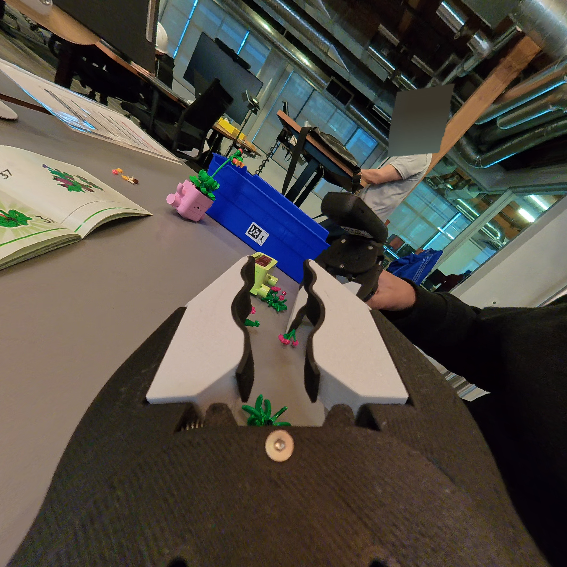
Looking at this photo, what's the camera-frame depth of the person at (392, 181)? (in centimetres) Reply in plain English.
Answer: The person at (392, 181) has a depth from the camera of 188.3 centimetres.
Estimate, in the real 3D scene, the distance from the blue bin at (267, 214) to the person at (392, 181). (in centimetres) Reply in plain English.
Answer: The distance from the blue bin at (267, 214) to the person at (392, 181) is 182.3 centimetres.
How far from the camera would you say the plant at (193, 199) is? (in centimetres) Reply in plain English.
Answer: Looking through the camera, the plant at (193, 199) is about 36.8 centimetres away.
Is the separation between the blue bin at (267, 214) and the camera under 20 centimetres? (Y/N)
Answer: N
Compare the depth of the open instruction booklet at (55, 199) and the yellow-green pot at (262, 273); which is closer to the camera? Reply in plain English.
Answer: Between the open instruction booklet at (55, 199) and the yellow-green pot at (262, 273), the lens is nearest to the open instruction booklet.
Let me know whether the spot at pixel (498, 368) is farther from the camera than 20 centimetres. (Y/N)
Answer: Y
